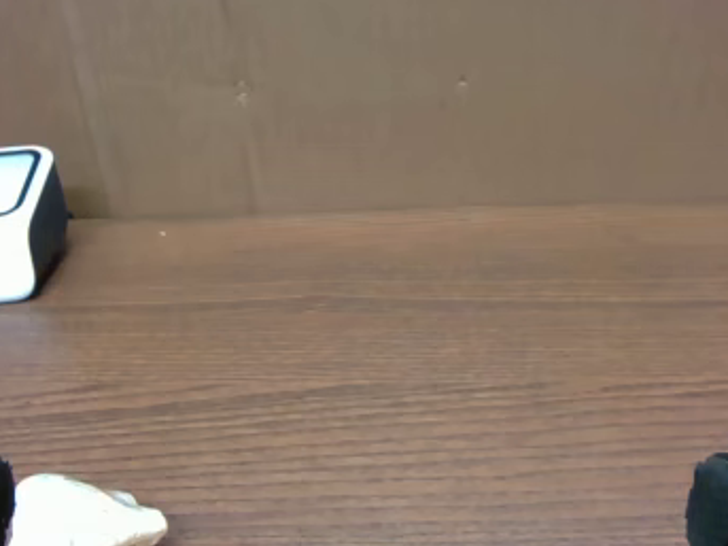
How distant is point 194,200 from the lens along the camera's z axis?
0.649 m

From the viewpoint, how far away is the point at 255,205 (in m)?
0.644

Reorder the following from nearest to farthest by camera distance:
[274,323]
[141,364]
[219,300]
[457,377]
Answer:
[457,377], [141,364], [274,323], [219,300]

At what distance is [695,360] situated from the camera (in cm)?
40.6

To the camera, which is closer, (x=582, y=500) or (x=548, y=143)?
(x=582, y=500)

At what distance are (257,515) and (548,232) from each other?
34.3 cm

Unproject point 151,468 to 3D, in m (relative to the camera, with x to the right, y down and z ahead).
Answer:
(-0.110, 0.101, 0.364)

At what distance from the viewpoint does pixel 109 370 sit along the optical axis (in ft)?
1.446

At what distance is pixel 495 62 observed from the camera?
1.842 ft

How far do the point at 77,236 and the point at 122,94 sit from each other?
13.7 cm

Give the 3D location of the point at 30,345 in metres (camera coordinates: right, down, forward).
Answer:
(-0.229, 0.049, 0.476)

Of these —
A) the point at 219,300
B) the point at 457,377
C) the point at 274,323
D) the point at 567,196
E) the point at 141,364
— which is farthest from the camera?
the point at 567,196

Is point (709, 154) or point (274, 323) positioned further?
point (709, 154)

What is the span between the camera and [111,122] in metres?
0.619

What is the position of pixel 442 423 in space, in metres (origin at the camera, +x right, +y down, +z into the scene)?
(0.042, 0.080, 0.375)

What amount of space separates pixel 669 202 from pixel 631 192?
0.033 m

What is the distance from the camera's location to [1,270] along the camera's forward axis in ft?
1.688

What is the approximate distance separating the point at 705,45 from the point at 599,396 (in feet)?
1.077

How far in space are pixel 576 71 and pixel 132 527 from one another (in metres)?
0.469

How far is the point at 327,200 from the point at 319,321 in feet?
0.630

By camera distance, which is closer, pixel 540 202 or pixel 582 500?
pixel 582 500

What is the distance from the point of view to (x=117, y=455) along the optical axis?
1.226 ft

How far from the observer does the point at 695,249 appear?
1.712ft
